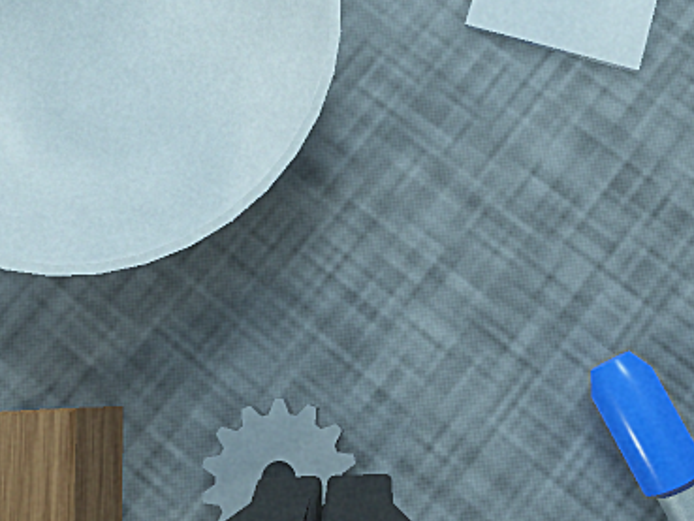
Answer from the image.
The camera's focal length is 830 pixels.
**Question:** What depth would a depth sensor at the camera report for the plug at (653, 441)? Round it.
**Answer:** 0.23 m

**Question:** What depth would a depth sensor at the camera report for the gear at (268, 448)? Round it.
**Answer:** 0.25 m

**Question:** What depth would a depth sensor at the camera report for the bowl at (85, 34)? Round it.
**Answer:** 0.28 m

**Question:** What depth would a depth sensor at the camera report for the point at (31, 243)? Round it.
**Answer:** 0.25 m

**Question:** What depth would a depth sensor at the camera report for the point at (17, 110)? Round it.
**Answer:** 0.28 m

